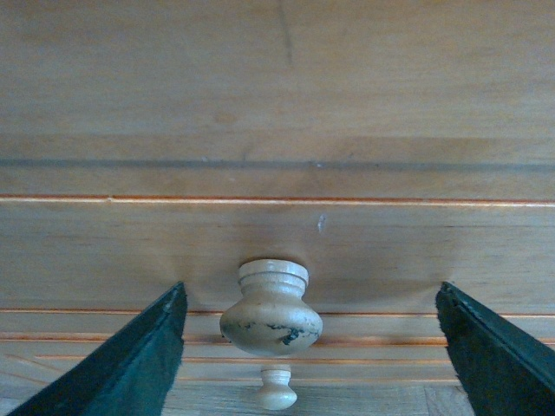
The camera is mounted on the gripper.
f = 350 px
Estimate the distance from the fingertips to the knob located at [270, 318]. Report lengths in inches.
1.1 inches.

